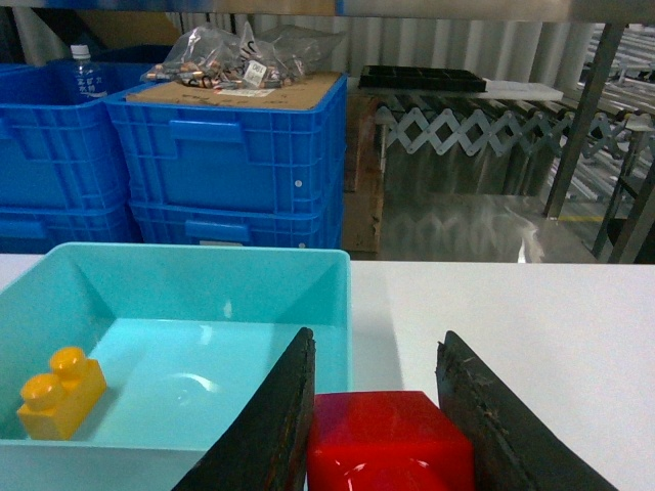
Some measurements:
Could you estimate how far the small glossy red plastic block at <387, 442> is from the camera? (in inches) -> Roughly 3.0 inches from the viewpoint.
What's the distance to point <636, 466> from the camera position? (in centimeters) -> Estimated at 35.7 centimeters.
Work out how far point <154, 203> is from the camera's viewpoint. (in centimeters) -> Somewhere near 65.5 centimeters.
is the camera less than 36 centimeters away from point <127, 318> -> no
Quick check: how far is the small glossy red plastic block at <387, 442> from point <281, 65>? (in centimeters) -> 81.7 centimeters or so.
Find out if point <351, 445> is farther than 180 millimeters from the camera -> no
